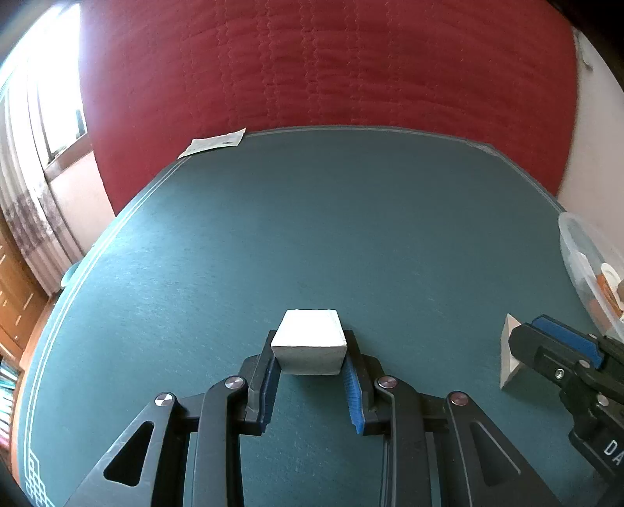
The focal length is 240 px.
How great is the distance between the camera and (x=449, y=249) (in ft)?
0.598

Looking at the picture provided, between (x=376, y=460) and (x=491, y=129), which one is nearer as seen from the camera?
(x=376, y=460)

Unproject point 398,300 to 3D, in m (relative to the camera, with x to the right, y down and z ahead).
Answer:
(0.056, 0.018, 0.151)

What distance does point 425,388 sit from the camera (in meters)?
0.110

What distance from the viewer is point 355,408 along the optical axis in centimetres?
7.4

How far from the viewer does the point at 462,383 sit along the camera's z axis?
0.108 m

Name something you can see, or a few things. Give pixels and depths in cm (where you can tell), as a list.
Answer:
- green table mat (312,217): 22.0 cm
- white cube-like block (308,330): 10.2 cm
- paper slip (214,142): 43.1 cm
- red quilted cover (331,62)

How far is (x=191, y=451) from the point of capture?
0.288ft

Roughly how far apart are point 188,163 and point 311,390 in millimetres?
448

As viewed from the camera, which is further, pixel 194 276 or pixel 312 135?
pixel 312 135

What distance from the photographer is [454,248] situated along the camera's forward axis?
18.3 centimetres

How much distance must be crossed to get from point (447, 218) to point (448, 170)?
14.6cm

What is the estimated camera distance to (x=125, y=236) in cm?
23.5

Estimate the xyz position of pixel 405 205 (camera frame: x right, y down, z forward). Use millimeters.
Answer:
(95, -70, 230)

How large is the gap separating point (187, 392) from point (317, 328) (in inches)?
3.51

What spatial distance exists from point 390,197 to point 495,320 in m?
0.166

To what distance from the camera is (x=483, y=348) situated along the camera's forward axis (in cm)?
12.0

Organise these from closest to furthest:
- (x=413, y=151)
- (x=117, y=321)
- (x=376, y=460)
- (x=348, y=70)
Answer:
(x=376, y=460), (x=117, y=321), (x=413, y=151), (x=348, y=70)
